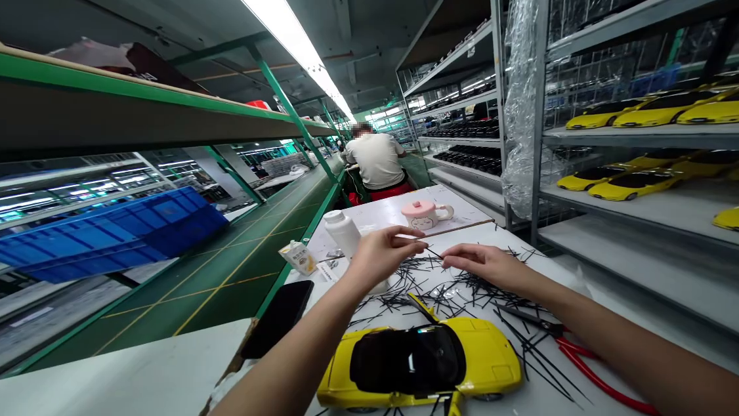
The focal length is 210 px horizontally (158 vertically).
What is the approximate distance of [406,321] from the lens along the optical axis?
1.086 feet

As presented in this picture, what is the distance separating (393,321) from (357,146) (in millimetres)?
1603

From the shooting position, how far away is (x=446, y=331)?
25.9 cm

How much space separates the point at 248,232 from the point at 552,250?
4.875 feet

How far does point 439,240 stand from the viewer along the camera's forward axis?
20.95 inches

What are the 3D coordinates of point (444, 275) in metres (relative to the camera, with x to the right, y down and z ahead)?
(0.152, 0.180, 0.398)

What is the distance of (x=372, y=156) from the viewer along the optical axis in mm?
1640

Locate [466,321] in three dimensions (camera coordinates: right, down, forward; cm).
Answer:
(13.4, 20.8, 26.6)

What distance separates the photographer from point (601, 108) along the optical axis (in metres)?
0.534

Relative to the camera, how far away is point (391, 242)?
10.79 inches

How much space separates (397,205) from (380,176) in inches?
36.27

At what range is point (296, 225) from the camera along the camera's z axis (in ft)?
3.521

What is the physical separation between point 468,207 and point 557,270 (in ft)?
2.340

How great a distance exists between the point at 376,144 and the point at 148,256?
59.59 inches

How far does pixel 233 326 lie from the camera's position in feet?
1.466

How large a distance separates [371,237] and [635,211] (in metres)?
0.759

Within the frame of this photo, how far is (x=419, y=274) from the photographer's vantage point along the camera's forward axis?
0.426m

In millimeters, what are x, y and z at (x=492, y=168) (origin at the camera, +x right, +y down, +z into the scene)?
(830, -350, 1321)
